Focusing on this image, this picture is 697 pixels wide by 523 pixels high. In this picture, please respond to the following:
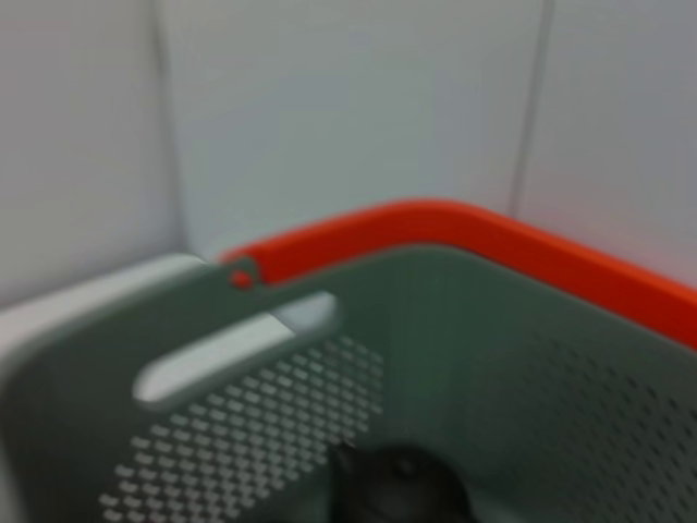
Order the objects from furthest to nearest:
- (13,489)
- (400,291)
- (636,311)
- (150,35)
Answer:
(150,35)
(400,291)
(636,311)
(13,489)

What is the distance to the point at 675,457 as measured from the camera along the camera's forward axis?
12.16 inches

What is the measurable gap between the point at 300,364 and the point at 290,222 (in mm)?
210

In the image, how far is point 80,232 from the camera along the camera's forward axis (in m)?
0.64

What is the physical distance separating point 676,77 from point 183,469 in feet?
0.95

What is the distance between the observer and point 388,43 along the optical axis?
398mm

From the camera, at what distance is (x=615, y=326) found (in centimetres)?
31.0

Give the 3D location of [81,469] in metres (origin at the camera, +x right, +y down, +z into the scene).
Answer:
(-0.117, 0.088, 0.285)

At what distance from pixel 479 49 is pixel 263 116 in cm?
22.4

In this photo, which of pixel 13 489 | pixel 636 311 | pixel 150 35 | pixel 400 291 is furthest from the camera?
pixel 150 35

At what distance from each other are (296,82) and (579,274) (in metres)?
0.26

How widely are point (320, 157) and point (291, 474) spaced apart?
223mm

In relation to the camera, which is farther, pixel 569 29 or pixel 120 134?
pixel 120 134

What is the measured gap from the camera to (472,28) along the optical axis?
1.146 feet

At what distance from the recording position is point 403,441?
43.5 cm

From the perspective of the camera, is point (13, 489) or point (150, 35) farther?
point (150, 35)

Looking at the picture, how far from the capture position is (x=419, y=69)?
38.5 centimetres

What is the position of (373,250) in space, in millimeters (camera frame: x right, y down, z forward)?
(10, -7, 358)

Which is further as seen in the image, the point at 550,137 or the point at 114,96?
the point at 114,96

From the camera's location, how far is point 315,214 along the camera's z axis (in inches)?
20.29

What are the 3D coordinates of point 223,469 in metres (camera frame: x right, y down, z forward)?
(-0.070, 0.110, 0.355)

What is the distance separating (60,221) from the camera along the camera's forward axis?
627 mm

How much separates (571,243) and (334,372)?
0.489ft
